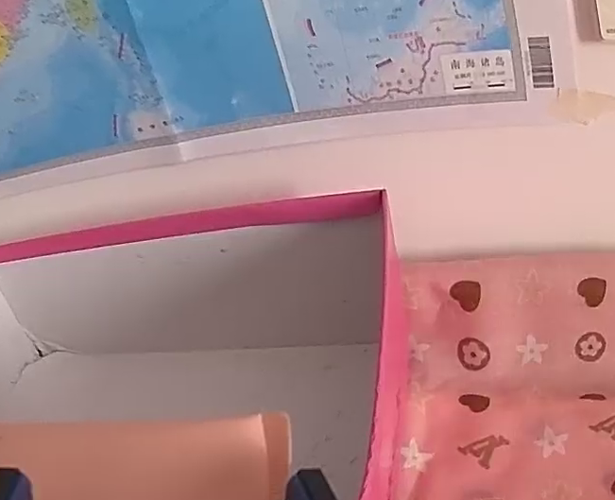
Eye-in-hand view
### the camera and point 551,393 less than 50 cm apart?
Yes

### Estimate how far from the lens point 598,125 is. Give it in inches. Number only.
11.7

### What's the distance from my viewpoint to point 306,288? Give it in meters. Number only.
0.346

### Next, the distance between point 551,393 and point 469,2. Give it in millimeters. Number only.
219

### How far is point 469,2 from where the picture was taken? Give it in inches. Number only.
11.1

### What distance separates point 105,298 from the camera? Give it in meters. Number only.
0.377

